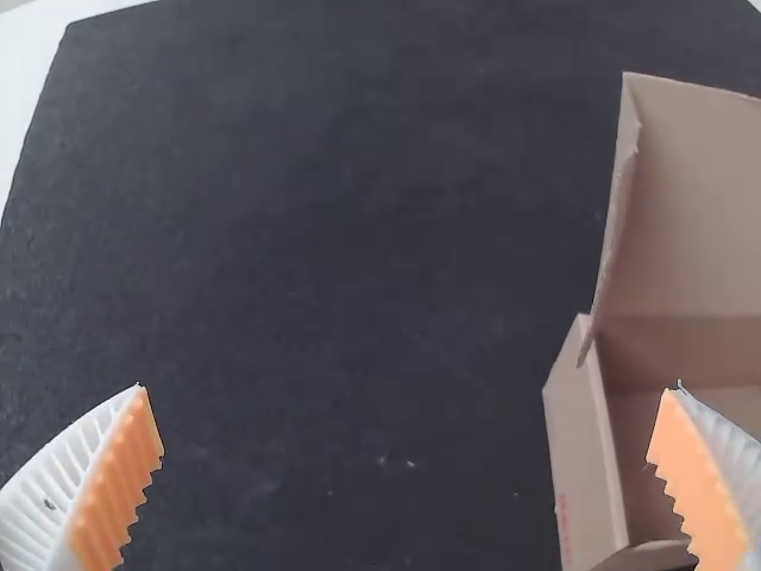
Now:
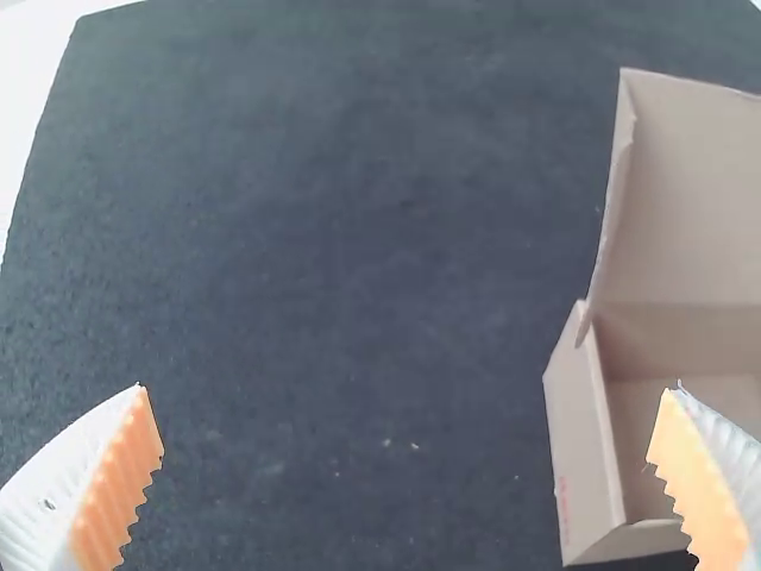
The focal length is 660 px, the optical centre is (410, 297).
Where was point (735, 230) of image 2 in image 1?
[741, 239]
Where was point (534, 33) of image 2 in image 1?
[532, 35]
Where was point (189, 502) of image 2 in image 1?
[180, 521]
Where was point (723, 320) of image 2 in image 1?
[728, 332]
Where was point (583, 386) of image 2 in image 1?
[584, 402]
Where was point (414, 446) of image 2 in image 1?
[410, 464]
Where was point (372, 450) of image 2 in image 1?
[367, 467]
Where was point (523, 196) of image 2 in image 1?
[522, 203]
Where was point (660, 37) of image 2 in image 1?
[660, 38]
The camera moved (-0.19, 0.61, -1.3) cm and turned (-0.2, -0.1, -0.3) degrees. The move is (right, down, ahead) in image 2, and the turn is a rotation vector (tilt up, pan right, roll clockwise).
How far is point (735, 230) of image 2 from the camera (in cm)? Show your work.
Same point in image 1: (741, 239)
Lens distortion: too large to triangulate
Estimated depth ≈ 32.2 cm
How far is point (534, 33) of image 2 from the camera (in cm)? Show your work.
Same point in image 1: (532, 35)
Lens distortion: too large to triangulate
Estimated depth ≈ 66.1 cm
